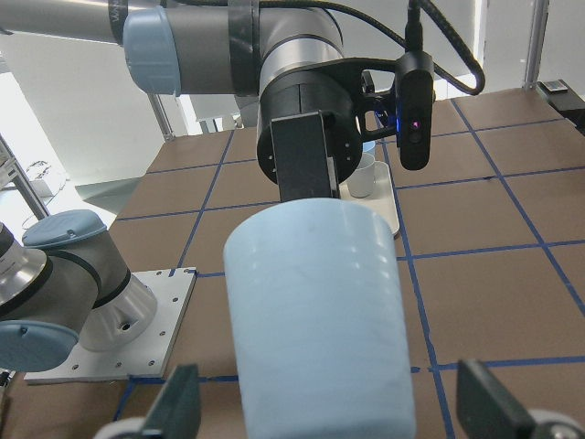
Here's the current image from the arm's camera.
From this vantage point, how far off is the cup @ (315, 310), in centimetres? 14.7 centimetres.
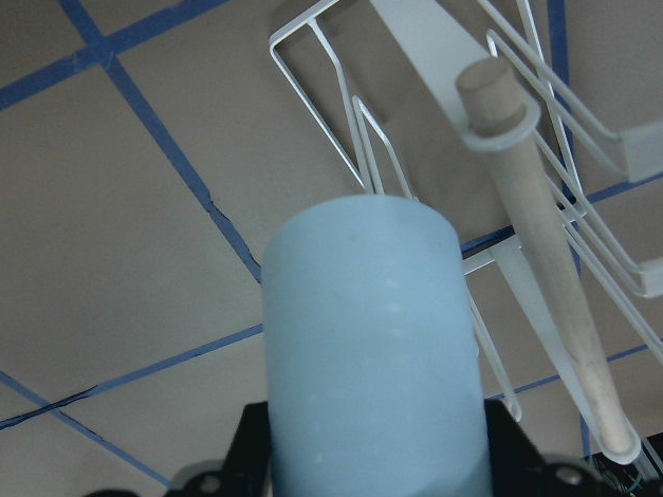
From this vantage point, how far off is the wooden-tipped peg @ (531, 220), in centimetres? 13.9 centimetres.
